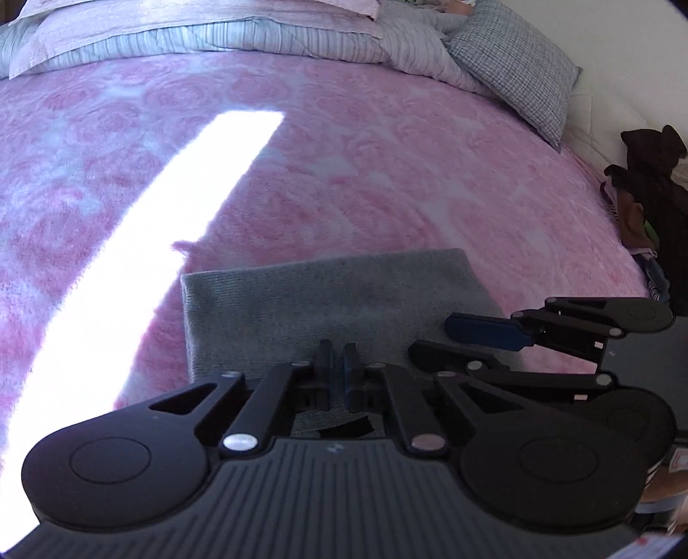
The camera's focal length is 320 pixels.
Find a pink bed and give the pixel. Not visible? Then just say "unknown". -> [387, 171]
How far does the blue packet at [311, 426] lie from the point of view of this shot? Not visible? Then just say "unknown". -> unknown
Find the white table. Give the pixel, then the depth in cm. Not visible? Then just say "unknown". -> unknown
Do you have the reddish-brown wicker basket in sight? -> nope
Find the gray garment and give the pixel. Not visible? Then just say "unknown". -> [339, 305]
